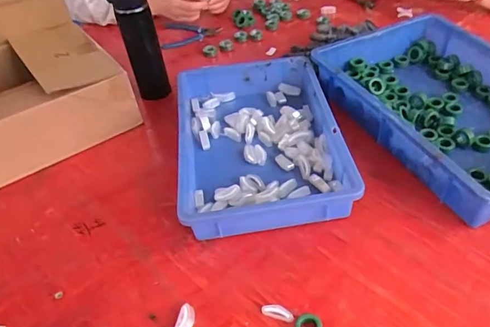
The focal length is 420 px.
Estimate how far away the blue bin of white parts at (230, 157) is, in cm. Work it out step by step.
Opposite edges: (176, 185), (364, 185)
Actual size ≈ 30.6 cm
Size in the image = 364 − 176 = 188 px
Depth = focal length × actual size ÷ size in the image = 420 × 30.6 ÷ 188 = 68.4 cm
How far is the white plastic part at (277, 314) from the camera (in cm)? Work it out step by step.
Opposite edges: (261, 307), (294, 318)
Actual size ≈ 4.1 cm
Size in the image = √((294 − 261)² + (318 − 307)²) = 35 px
Depth = focal length × actual size ÷ size in the image = 420 × 4.1 ÷ 35 = 49.2 cm
